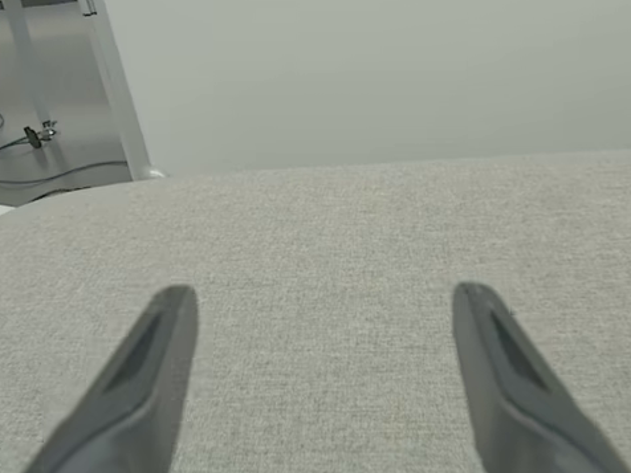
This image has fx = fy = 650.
What's the distance from my viewpoint to the spot at pixel (x=17, y=81)? A rough figure will do.

about 203cm

What's the distance from my viewpoint to the spot at pixel (x=393, y=84)? A rough figure will do.

about 65cm

What's the distance from my viewpoint to the spot at pixel (x=231, y=111)? A rough figure will do.

about 71cm

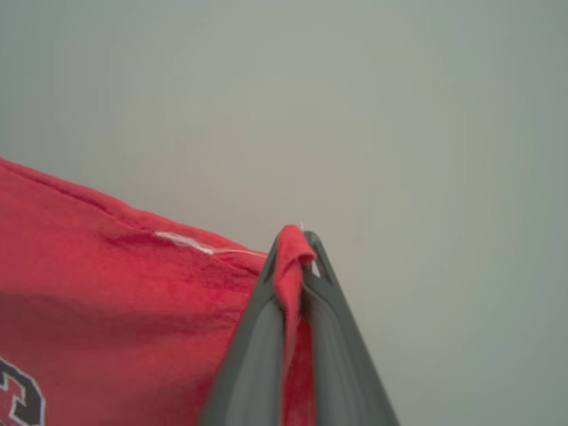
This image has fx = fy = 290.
What's the distance from my viewpoint to the spot at pixel (x=557, y=119)? A rough figure will do.

about 30cm

What's the distance from my viewpoint to the spot at pixel (x=551, y=28)? A rough figure will do.

about 29cm

What's the distance from my viewpoint to the spot at pixel (x=183, y=109)? A rough figure will do.

about 40cm

